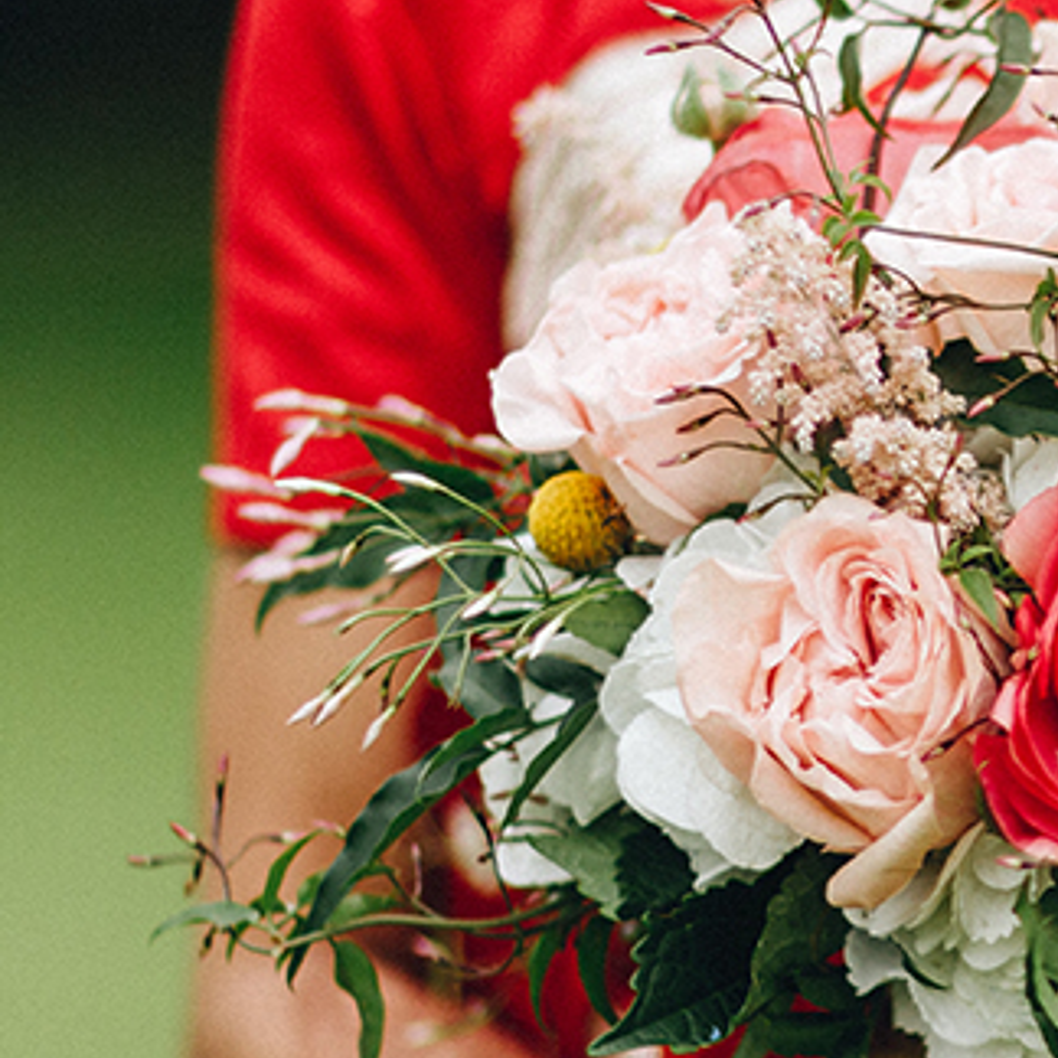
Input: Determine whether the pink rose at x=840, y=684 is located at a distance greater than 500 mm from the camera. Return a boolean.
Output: True
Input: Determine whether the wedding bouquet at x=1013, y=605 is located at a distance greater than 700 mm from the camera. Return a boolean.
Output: True
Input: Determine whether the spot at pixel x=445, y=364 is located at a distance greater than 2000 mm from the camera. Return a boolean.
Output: False
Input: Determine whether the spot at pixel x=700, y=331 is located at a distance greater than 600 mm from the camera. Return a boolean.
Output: True
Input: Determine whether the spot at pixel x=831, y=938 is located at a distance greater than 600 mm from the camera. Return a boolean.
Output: True
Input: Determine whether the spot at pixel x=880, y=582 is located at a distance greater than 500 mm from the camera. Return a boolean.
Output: True
